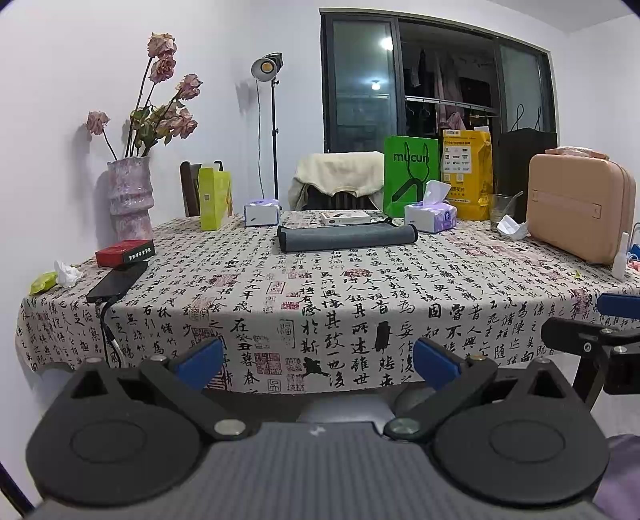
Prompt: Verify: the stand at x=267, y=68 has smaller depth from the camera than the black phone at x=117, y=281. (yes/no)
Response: No

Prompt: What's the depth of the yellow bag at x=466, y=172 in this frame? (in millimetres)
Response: 873 mm

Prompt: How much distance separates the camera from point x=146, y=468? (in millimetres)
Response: 39 mm

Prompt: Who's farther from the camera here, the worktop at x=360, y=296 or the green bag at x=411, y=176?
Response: The green bag

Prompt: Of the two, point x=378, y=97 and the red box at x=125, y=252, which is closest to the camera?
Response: The red box at x=125, y=252

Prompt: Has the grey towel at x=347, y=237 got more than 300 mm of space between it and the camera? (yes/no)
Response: Yes

